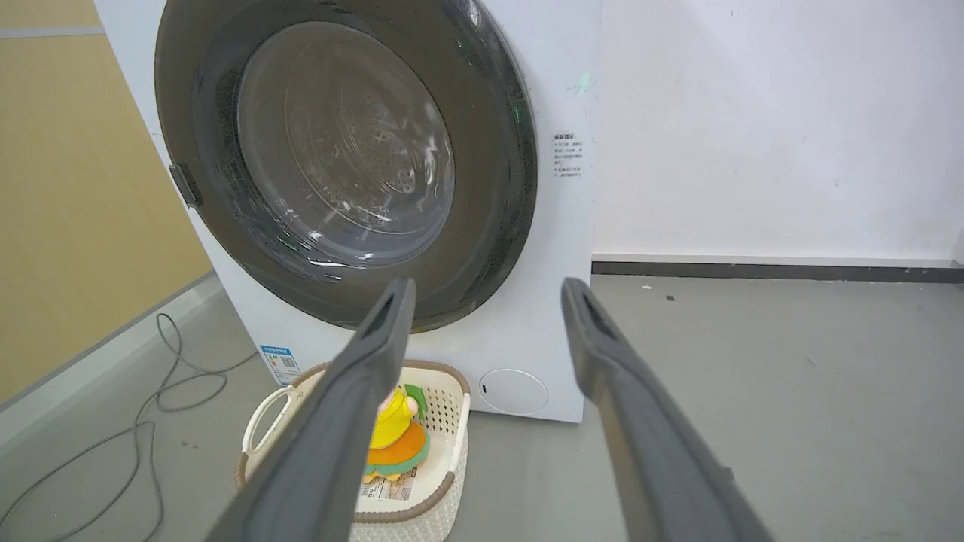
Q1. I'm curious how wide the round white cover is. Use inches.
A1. 4.5 inches

